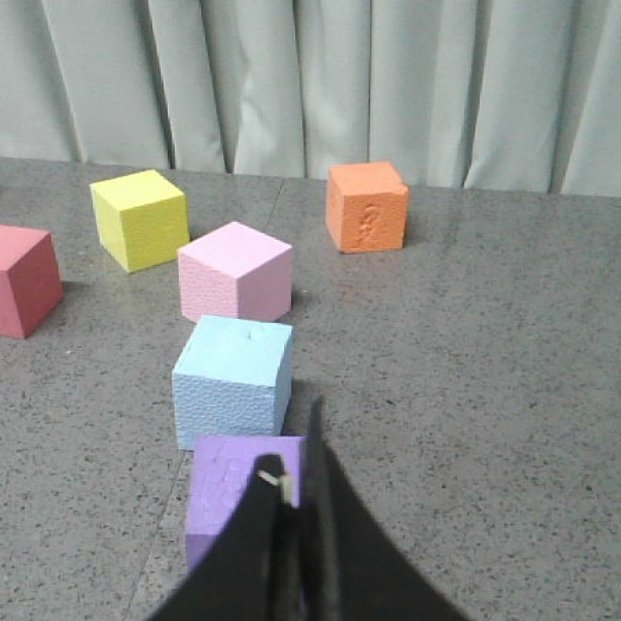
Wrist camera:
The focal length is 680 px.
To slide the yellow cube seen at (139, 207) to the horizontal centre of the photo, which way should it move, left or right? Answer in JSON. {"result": "right"}
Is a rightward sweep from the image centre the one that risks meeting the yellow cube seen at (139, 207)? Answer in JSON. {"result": "no"}
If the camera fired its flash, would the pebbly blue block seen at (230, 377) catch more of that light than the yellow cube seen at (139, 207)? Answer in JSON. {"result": "yes"}
